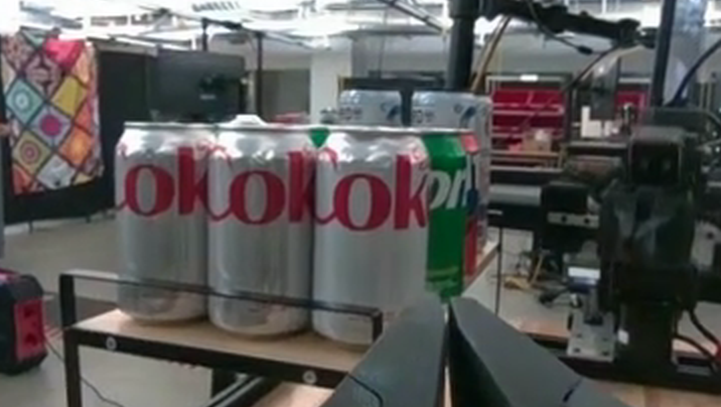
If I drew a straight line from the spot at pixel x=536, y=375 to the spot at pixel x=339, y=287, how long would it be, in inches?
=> That's roughly 11.2 in.
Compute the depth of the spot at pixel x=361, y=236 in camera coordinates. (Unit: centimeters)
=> Looks like 34.8 cm.
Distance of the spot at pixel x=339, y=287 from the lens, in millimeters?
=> Its depth is about 356 mm.
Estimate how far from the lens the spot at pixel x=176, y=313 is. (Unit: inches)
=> Somewhere near 15.4 in.
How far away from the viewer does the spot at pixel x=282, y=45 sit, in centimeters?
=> Roughly 509.6 cm.
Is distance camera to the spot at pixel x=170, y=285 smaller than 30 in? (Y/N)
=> Y
